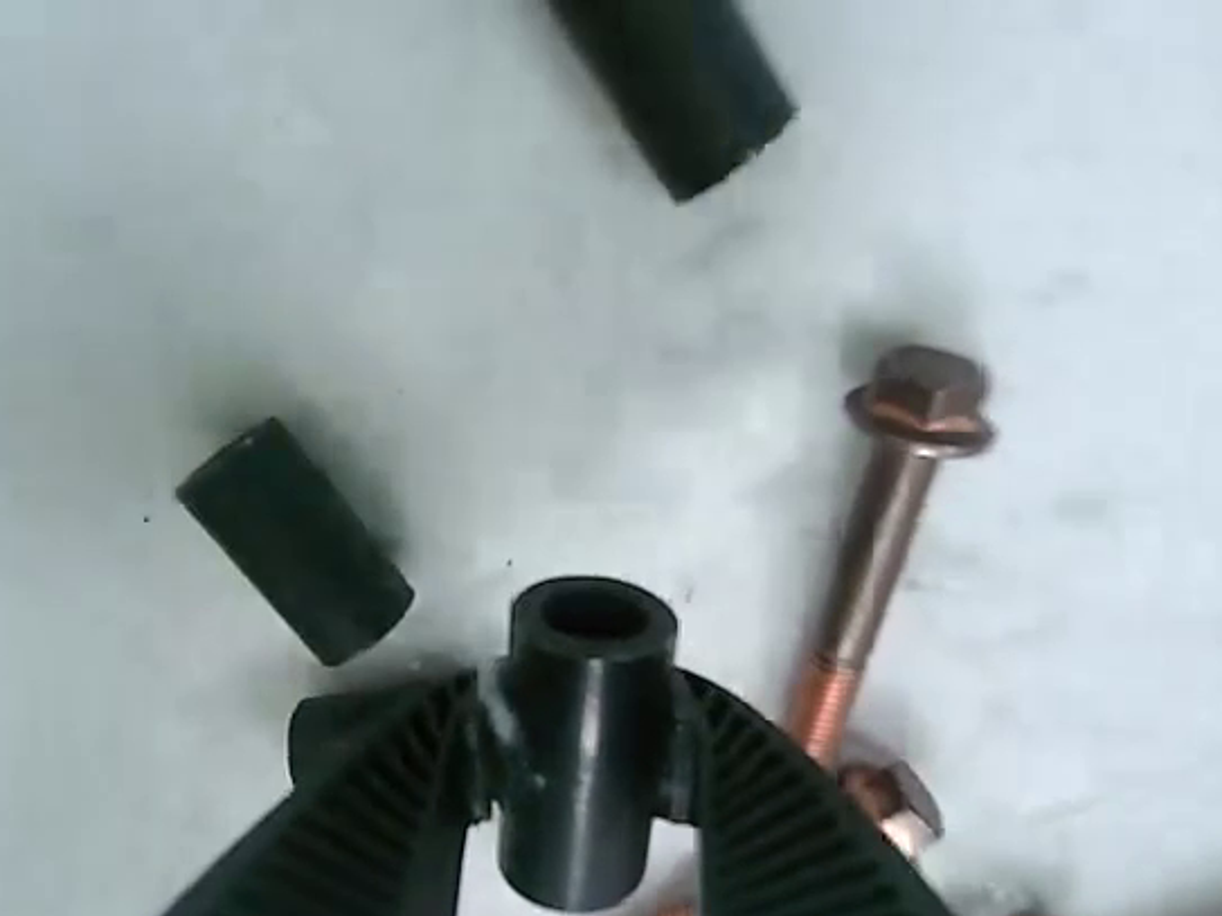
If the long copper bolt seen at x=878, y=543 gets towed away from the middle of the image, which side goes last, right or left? left
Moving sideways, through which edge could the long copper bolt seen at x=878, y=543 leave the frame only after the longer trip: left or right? left
